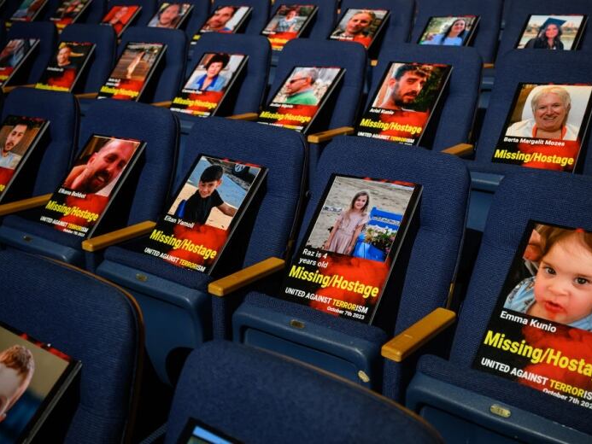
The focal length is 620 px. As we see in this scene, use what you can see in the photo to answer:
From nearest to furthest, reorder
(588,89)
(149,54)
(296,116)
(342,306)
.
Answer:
(342,306), (588,89), (296,116), (149,54)

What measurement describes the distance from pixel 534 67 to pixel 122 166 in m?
0.95

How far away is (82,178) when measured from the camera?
1.36m

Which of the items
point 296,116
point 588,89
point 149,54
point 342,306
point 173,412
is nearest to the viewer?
point 173,412

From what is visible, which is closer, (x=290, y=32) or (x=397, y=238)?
(x=397, y=238)

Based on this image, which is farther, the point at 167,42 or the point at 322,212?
the point at 167,42

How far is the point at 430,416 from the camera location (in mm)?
778

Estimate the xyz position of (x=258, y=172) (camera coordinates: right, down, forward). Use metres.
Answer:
(-0.07, -0.09, 1.16)

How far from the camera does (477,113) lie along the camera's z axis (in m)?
1.75

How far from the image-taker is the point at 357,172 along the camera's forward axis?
3.58ft

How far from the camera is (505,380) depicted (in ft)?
2.49

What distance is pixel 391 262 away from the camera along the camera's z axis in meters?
0.97

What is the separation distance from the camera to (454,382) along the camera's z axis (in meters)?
0.76

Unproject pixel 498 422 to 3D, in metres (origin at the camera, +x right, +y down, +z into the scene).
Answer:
(0.23, 0.22, 0.70)

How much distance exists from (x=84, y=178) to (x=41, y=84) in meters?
1.01

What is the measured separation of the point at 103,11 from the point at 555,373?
9.07 ft

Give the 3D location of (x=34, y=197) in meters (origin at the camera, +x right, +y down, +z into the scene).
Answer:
(-0.61, -0.06, 1.46)

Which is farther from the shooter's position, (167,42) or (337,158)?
(167,42)

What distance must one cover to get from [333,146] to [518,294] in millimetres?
424

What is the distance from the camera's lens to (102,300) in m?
0.63

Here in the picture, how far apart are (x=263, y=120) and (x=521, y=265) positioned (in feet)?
3.12

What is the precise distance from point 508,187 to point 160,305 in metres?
0.59

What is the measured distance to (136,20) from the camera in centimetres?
276
